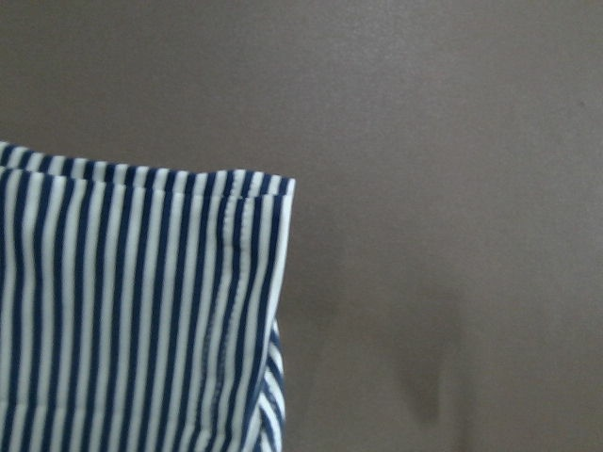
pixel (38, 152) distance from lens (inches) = 5.9
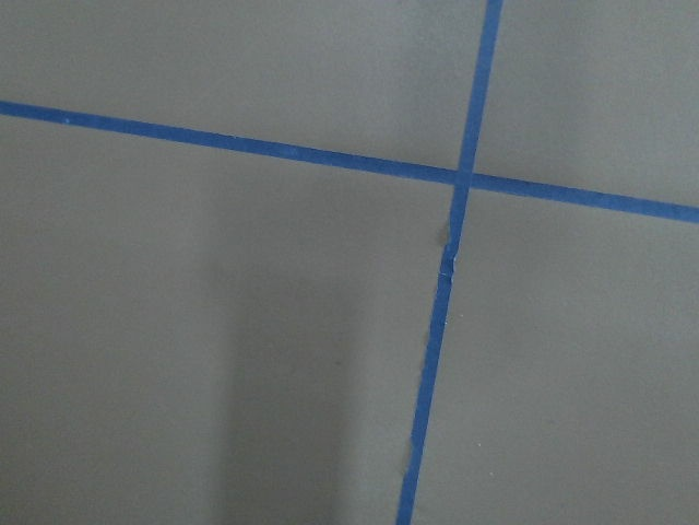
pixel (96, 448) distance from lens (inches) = 14.5
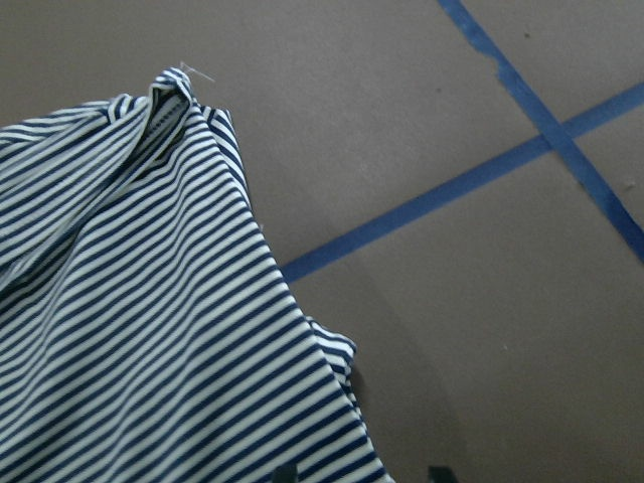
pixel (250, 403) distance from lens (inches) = 7.0
